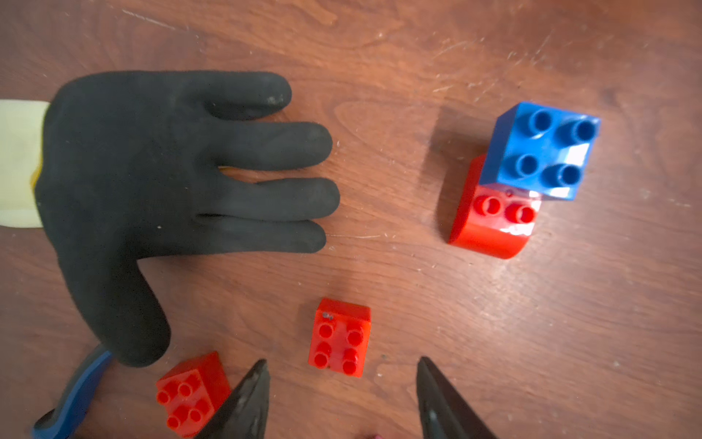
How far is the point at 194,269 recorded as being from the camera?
0.17 metres

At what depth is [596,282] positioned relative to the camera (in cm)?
14.0

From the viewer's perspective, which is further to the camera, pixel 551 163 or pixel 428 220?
pixel 428 220

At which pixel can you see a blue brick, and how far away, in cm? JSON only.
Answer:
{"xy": [539, 150], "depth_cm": 10.2}

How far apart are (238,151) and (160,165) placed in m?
0.04

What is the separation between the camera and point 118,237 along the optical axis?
132mm

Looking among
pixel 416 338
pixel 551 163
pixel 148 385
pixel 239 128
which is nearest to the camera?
pixel 551 163

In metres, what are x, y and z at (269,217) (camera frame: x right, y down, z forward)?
(-0.042, -0.003, 0.134)

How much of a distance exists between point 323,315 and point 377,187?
0.252 feet

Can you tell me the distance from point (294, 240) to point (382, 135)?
7.7 centimetres

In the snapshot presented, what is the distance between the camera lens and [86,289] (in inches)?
4.82

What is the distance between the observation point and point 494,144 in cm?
11.5

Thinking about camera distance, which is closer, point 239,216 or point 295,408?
point 239,216

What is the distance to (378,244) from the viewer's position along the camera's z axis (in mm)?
152

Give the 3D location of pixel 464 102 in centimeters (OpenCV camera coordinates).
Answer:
(6.7, -6.4, 13.9)

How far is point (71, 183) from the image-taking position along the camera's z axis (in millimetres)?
133

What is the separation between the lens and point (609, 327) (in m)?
0.14

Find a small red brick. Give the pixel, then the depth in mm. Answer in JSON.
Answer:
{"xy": [338, 338], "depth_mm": 141}

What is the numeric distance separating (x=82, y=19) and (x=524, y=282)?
1.044 feet
